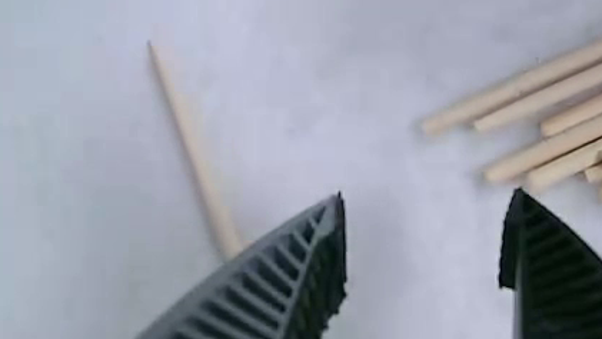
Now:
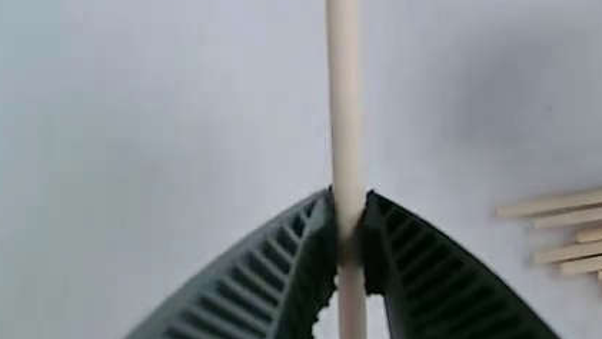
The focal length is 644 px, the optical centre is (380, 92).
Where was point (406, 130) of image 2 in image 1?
[285, 54]
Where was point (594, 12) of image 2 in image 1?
out of view
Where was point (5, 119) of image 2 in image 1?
out of view
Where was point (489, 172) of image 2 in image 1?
[405, 77]
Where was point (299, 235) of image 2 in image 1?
on the gripper
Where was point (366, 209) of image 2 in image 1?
on the gripper
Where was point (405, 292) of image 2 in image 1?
on the gripper
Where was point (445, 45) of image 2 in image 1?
out of view
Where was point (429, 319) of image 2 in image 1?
on the gripper
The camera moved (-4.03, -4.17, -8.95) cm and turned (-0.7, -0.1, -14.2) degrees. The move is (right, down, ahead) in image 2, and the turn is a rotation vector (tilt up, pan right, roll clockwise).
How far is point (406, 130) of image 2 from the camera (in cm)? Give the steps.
In image 1: (285, 54)
Lens distortion: small
Corrected for the turn = (285, 54) rotated by (0.7, 0.1, 14.2) degrees = (299, 24)
Disparity in x = 299 - 406 = -107 px
Pixels from centre = 299 - 380 = -81 px
Depth = (focal length × move right - pixels from centre × move ahead) / disparity = (644 × (-4.03) - (-81) × (-8.95)) / (-107) = (-2595.32 - 724.95) / (-107) = -3320.27 / (-107) = 31.0 cm
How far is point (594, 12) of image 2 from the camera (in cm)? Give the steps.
In image 1: out of view, so can't triangulate
Estimated depth ≈ 32.2 cm
